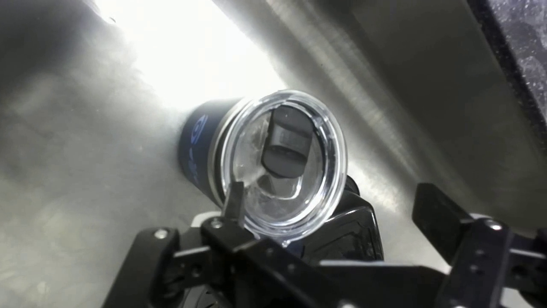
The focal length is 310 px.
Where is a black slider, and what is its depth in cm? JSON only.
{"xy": [285, 152], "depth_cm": 18.2}
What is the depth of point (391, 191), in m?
0.372
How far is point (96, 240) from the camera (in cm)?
23.7
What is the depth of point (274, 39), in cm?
28.2
